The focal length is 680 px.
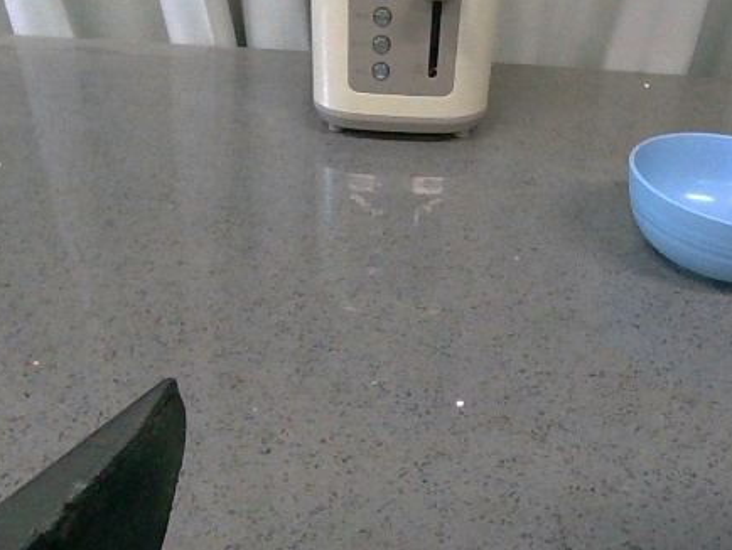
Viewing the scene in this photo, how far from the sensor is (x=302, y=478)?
26.9 cm

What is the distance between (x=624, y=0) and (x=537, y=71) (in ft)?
0.388

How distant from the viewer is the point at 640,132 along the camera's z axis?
0.608m

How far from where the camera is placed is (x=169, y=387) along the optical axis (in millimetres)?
99

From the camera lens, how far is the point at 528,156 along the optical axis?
1.802 feet

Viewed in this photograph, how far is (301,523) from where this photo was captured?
0.822 ft

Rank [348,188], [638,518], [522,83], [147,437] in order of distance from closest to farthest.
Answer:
[147,437] → [638,518] → [348,188] → [522,83]

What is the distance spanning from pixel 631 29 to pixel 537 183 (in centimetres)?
34.2

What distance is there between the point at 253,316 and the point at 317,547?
148 millimetres

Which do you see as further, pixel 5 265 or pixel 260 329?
pixel 5 265

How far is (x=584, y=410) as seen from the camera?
30.1 centimetres

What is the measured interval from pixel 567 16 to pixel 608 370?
54.6 centimetres

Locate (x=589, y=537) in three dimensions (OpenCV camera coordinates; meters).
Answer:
(0.082, 0.097, 0.245)

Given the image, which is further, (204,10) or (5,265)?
(204,10)

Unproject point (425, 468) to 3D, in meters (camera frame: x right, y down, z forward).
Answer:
(0.024, 0.078, 0.273)

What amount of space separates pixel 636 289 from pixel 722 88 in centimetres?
47.1

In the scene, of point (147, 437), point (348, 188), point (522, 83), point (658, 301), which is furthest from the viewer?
point (522, 83)

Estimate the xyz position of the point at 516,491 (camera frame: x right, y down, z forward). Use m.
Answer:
(0.059, 0.085, 0.263)

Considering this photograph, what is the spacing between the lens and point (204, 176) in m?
0.509

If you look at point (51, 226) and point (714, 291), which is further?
point (51, 226)

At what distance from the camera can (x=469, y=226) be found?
1.476ft

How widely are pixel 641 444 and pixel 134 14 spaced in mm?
751

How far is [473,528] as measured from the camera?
9.76 inches
